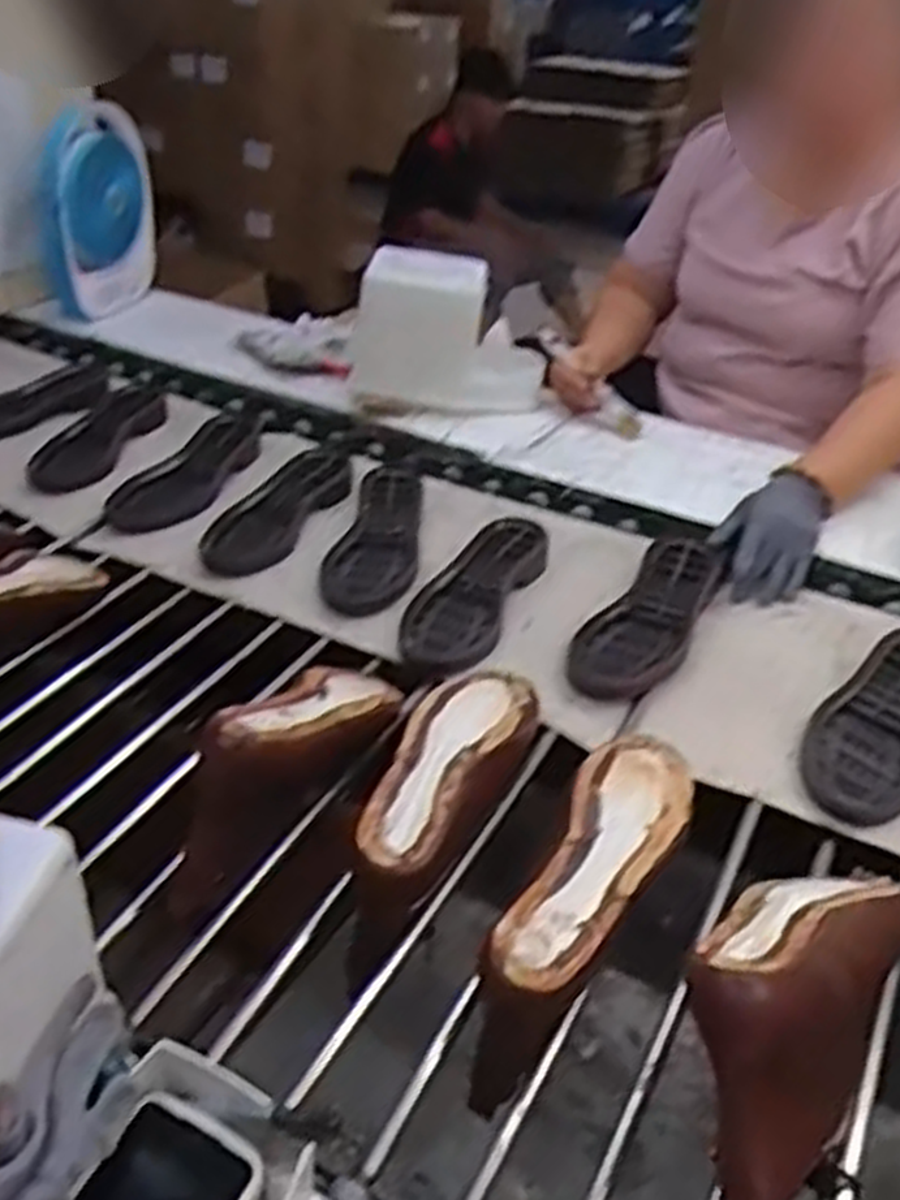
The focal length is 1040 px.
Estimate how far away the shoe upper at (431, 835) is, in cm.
79.5
